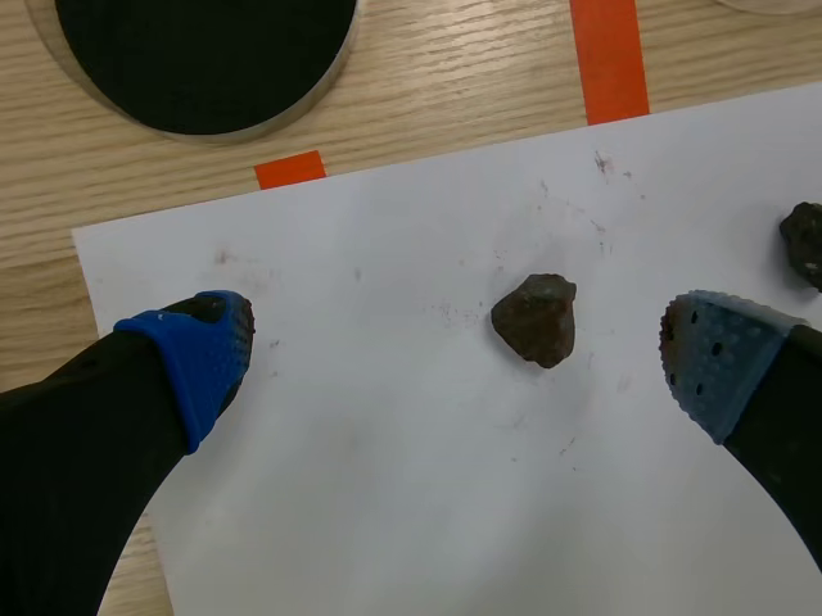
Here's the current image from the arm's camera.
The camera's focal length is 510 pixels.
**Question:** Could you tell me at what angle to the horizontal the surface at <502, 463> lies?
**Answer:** 0 deg

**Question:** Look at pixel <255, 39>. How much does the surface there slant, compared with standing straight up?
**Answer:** 83 deg

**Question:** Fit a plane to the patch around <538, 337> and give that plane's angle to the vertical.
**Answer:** 52 deg

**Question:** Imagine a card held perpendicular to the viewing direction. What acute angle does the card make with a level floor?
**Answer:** 5 deg

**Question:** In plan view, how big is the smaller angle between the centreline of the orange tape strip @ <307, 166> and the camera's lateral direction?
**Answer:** 12 deg

